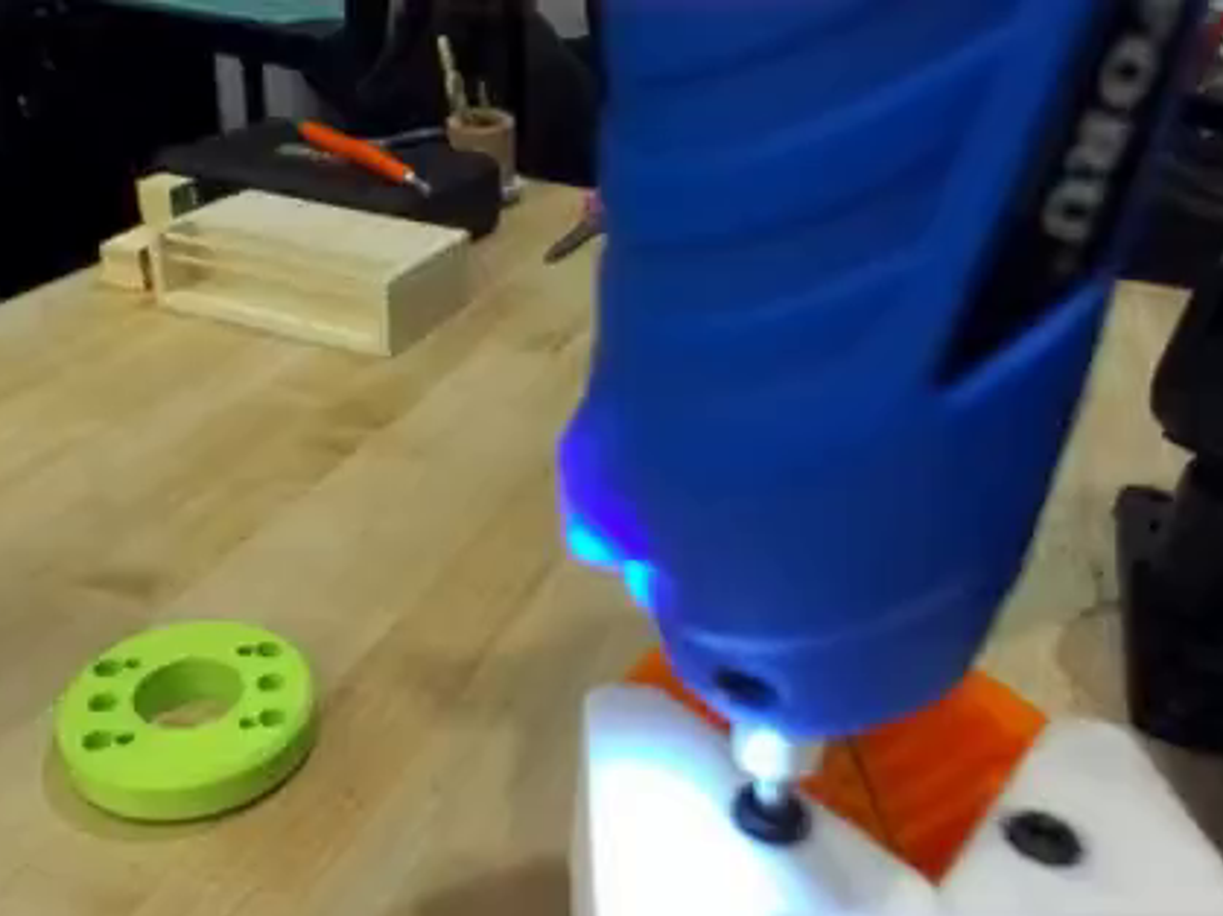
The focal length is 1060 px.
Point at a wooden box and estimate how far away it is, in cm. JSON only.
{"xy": [345, 278], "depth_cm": 66.8}
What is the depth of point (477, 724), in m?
0.400
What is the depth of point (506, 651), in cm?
43.7
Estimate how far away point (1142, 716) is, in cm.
41.8
